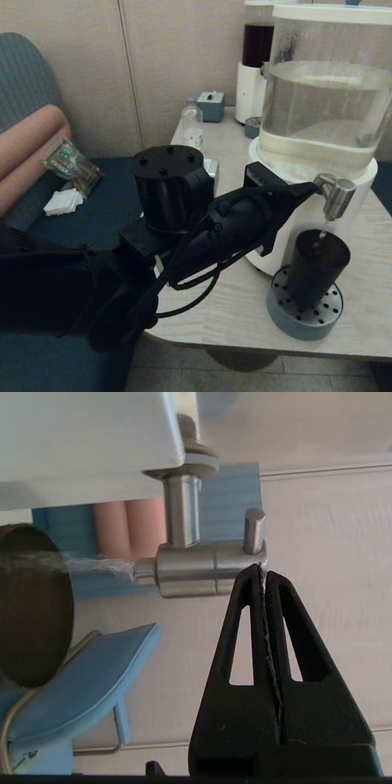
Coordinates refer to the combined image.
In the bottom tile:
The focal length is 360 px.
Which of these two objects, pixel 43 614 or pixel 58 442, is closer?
pixel 58 442

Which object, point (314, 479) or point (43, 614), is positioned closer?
point (43, 614)

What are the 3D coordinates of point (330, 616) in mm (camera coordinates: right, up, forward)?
(461, -96, 1189)

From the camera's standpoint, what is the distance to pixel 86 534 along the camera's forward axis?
1.30 meters

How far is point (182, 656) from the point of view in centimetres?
133.8

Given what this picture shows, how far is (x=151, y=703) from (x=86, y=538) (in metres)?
0.65

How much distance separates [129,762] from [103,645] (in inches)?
25.21

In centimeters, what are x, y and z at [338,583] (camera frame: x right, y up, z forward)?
(48.1, 1.6, 116.8)

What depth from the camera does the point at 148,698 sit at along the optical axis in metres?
1.37

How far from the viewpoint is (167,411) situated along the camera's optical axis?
12.1cm

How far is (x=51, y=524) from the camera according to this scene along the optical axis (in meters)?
1.30

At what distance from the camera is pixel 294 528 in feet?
3.80

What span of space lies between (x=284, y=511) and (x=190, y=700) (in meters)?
0.77

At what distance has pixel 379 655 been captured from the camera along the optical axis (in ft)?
3.91

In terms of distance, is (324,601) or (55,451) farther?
(324,601)

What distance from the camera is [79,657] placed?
995 millimetres

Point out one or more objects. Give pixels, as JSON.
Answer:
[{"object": "small lever pin", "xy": [254, 531]}]

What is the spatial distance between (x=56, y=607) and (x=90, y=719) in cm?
55.1
